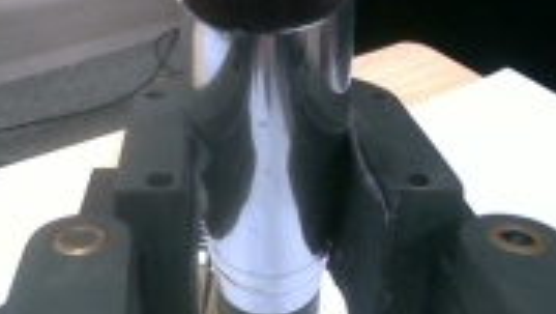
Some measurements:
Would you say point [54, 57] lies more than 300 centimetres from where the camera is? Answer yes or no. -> No
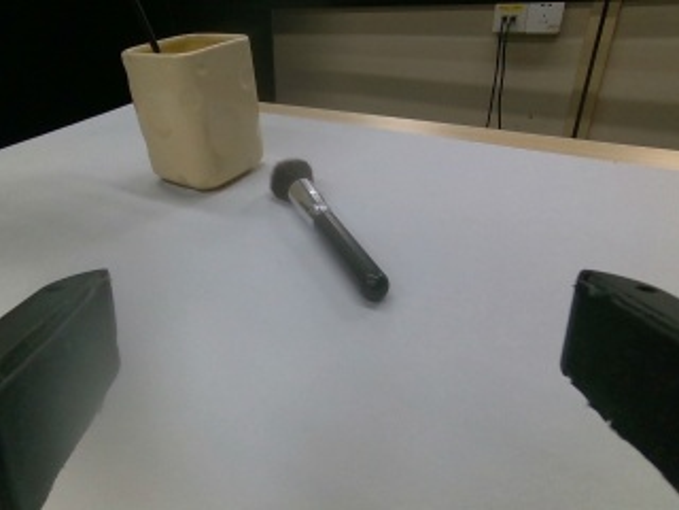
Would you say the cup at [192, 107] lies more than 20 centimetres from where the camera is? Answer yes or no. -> Yes
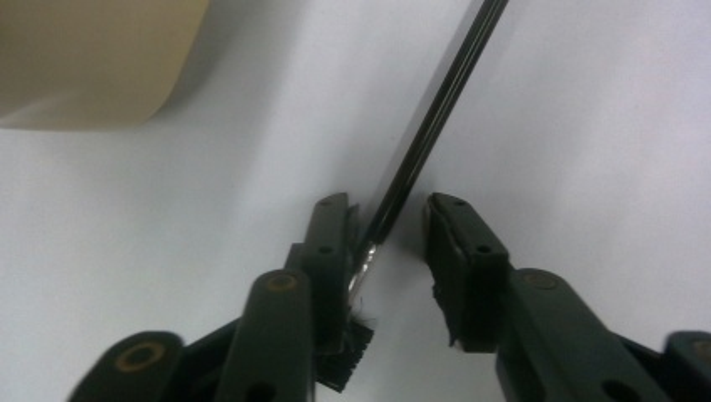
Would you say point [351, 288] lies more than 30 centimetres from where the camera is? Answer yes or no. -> No
